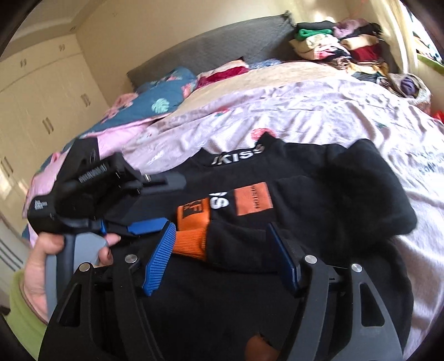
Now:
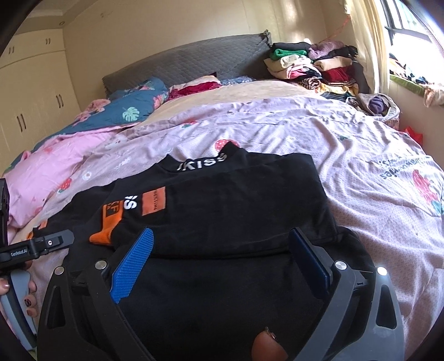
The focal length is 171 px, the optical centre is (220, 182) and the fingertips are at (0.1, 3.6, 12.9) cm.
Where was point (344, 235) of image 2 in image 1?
[381, 241]
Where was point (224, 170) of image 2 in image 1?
[262, 163]
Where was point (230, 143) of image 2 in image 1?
[266, 132]
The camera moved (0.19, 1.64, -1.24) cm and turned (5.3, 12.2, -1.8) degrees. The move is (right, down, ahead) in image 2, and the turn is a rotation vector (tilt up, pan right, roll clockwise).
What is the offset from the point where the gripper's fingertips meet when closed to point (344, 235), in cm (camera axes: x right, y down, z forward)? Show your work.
Match in image 1: (381, 241)
Lens distortion: too large to triangulate
Depth by eye ≈ 13.9 cm
Right of the camera ≈ 13.1 cm
Down from the camera ≈ 5.6 cm
From the fingertips = (right, down, depth) − fingertips = (13.1, 5.6, 13.9) − (0.1, 3.6, 12.9) = (13.0, 2.0, 1.0) cm
Would the fingertips close on that exact spot? no
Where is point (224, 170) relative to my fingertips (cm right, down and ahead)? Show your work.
Match in image 1: (262, 163)
Lens distortion: small
With the camera's turn undone = (262, 163) rotated by (-5.3, -12.2, 1.8) degrees = (225, 180)
Disparity in y = 180 − 170 = 10 px
Pixels from centre = 180 − 182 = -2 px
Depth = (focal length × move down − pixels from centre × move ahead) ÷ disparity = (171 × 1.64 − (-2) × (-1.24)) ÷ 10 = (280.44 − 2.48) ÷ 10 = 277.96 ÷ 10 = 27.8 cm
Right of the camera = (x − centre x) × depth ÷ focal length = (224 − 220) × 27.8 ÷ 171 = 0.7 cm
Down from the camera = (y − centre y) × depth ÷ focal length = (170 − 182) × 27.8 ÷ 171 = -2.0 cm
From the fingertips = (right, down, depth) − fingertips = (0.7, -2.0, 27.8) − (0.1, 3.6, 12.9) = (0.6, -5.6, 14.9) cm
Would the fingertips close on that exact spot? no
